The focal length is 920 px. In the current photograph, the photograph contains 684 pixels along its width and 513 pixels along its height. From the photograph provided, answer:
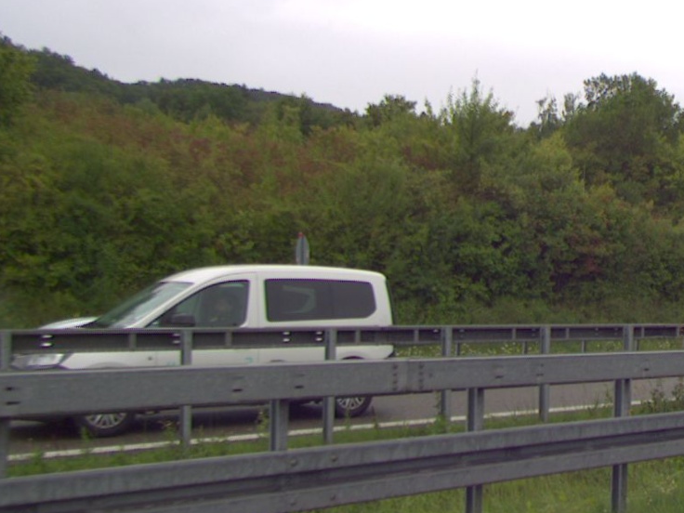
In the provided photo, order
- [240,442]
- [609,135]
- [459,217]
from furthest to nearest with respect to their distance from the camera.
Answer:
1. [609,135]
2. [459,217]
3. [240,442]

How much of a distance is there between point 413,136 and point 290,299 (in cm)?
2313

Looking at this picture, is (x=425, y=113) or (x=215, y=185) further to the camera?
(x=425, y=113)

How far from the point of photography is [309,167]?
26557 mm

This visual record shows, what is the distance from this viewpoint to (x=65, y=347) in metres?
7.87

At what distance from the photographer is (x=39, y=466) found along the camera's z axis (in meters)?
7.57

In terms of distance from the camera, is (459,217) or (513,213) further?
(513,213)

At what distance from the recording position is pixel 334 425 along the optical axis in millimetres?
10399

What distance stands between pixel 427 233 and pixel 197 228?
603 cm

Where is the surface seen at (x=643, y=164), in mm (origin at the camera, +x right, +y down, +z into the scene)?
(22086, -6689, 65659)

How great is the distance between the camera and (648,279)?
98.2 feet

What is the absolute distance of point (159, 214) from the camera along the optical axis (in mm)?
22801

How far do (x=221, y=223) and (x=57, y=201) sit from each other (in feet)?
12.6

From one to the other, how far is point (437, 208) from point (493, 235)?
1761mm

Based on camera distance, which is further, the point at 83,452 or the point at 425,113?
the point at 425,113

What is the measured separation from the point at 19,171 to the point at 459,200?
11.0 m

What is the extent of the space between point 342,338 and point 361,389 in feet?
13.0

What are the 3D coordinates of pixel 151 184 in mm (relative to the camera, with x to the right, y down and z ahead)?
(-4213, -1569, 23003)

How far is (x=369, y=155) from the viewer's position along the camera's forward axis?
25.5 meters

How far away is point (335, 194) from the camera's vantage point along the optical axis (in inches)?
974

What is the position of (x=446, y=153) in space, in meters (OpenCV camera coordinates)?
(3.22, -3.02, 28.26)

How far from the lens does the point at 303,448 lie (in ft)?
27.8

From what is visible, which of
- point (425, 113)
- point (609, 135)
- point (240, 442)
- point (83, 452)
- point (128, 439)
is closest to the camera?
point (83, 452)
